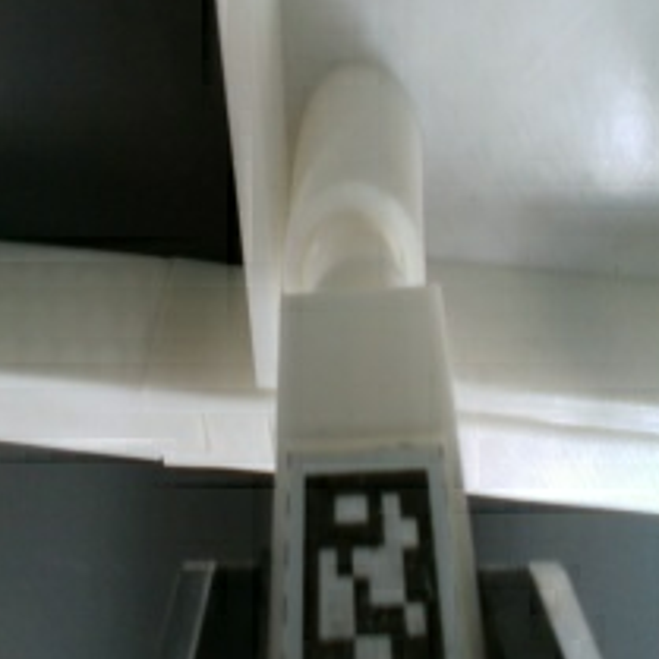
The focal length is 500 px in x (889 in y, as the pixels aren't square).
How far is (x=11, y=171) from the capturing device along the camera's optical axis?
15.1 cm

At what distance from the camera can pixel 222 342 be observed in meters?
0.146

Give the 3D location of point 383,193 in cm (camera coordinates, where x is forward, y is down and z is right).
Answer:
(9.3, -1.4, 1.0)

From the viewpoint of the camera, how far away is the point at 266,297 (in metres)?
0.106

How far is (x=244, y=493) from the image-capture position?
220 mm

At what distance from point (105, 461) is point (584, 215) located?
0.194 metres

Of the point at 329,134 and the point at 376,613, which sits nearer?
the point at 376,613

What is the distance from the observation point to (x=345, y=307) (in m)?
0.084

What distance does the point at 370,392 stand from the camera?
78mm

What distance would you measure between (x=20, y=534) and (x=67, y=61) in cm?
18.1

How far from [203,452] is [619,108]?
0.407 feet

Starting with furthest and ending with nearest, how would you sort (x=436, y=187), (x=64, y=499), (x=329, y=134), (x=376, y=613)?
1. (x=64, y=499)
2. (x=436, y=187)
3. (x=329, y=134)
4. (x=376, y=613)

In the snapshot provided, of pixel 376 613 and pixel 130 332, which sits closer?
pixel 376 613

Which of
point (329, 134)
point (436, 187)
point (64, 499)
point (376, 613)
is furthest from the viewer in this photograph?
point (64, 499)

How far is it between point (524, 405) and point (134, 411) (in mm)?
109

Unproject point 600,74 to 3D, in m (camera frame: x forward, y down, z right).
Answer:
(0.117, -0.034, 0.064)

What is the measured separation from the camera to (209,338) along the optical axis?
0.481ft

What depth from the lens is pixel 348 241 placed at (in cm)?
9.2

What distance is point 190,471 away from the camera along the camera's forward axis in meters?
0.216

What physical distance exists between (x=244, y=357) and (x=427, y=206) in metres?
0.057

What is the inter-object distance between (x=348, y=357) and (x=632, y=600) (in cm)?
21.2

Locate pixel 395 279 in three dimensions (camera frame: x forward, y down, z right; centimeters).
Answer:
(8.9, -0.5, 1.2)
